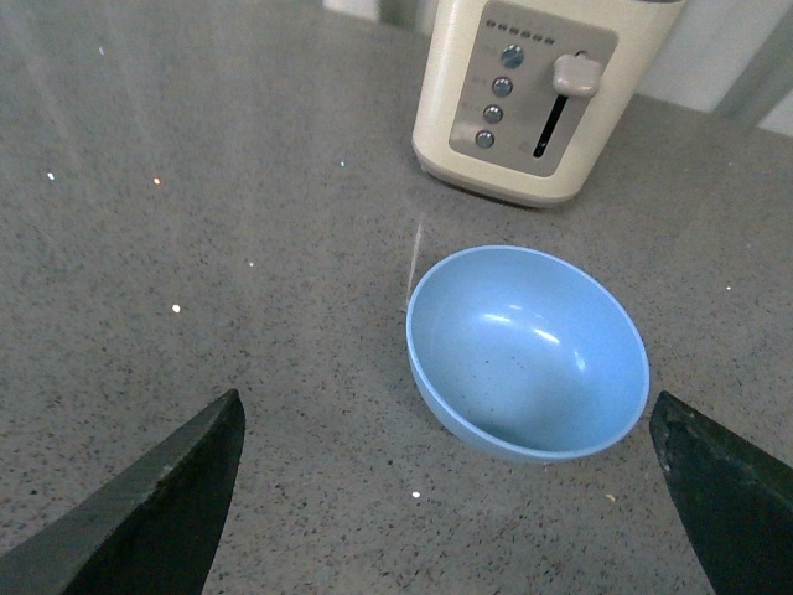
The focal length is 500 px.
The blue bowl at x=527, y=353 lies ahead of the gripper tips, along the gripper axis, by 0.186 metres.
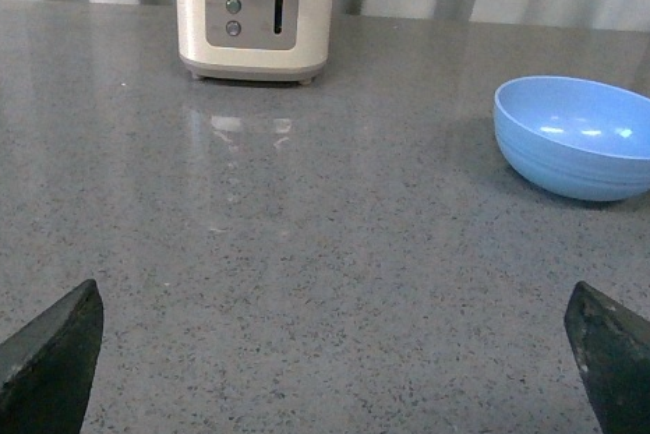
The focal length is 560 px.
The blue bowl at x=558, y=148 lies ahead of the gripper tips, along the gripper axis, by 0.241 metres.
